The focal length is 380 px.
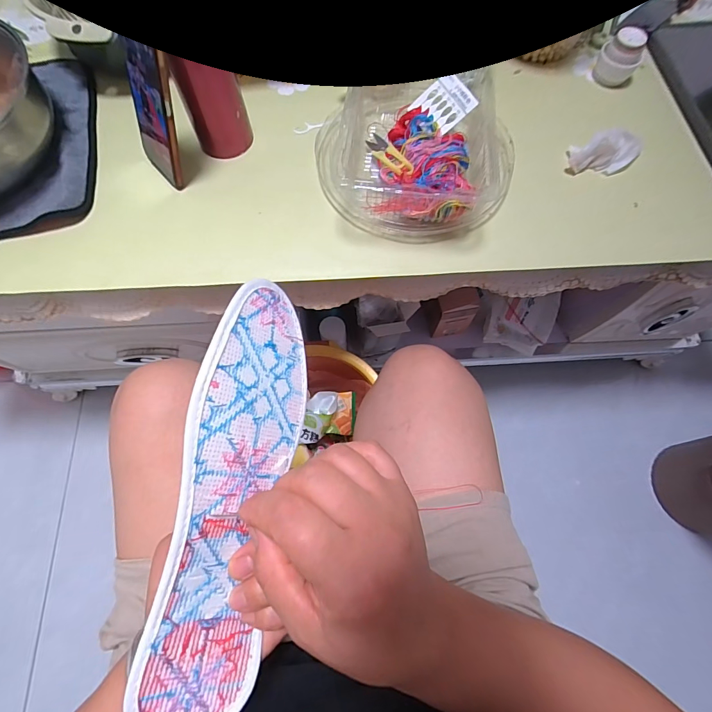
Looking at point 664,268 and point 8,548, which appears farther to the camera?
point 8,548

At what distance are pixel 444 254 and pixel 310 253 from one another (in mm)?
155

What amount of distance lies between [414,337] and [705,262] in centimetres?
44.7

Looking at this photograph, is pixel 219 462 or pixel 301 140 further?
pixel 301 140

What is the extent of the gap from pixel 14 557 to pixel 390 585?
1.06 m

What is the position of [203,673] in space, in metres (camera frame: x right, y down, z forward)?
(-0.080, 0.166, 0.199)

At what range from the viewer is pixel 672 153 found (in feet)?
1.54

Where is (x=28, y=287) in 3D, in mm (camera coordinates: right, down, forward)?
(-362, -76, 419)

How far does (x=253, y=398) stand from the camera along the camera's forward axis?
0.731 ft

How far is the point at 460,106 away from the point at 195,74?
0.30m

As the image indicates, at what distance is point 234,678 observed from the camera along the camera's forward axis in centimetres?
20.6

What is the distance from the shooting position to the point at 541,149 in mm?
547

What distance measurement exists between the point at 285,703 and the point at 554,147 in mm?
684

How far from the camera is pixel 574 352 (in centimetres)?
77.4

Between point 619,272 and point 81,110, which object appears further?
point 81,110

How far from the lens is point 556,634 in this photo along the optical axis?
0.23m

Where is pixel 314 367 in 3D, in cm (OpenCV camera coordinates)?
(-7.6, 2.1, 69.8)

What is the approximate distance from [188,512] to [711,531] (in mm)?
982

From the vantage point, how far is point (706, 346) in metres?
0.96

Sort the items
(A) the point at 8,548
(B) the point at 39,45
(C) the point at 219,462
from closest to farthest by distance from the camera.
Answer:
(C) the point at 219,462, (B) the point at 39,45, (A) the point at 8,548

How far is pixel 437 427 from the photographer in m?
0.43

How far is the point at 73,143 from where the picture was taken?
0.48 meters

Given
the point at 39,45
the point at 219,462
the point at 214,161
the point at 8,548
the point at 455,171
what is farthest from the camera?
the point at 8,548
